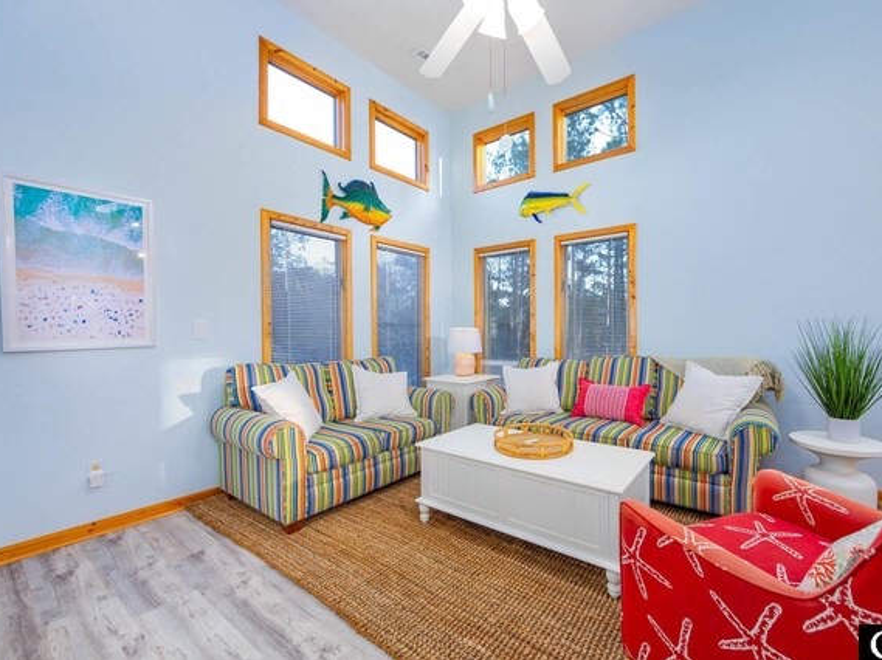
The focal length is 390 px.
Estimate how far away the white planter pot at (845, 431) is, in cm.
226.4
